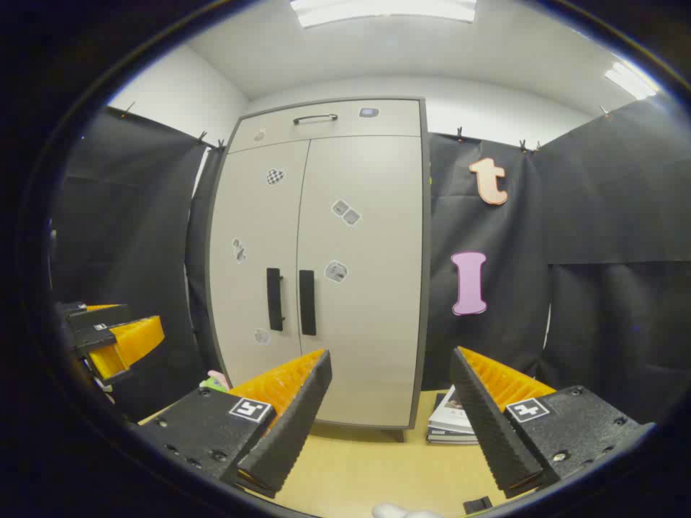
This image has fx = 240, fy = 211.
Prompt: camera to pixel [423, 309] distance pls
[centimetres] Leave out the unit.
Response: 41.8

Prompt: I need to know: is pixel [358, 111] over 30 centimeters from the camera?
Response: Yep.

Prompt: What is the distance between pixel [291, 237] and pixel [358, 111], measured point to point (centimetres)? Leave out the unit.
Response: 38.9

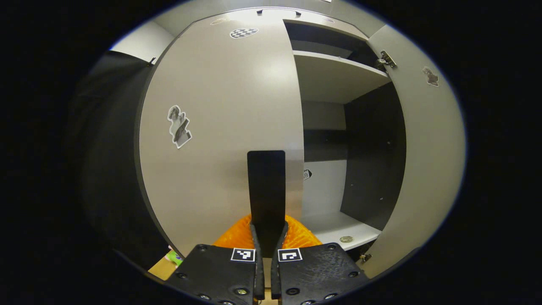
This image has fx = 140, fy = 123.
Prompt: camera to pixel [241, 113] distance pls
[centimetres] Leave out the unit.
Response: 14.4

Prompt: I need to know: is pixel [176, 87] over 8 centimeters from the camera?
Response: Yep.

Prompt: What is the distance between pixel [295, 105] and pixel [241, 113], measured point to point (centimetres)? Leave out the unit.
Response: 6.3

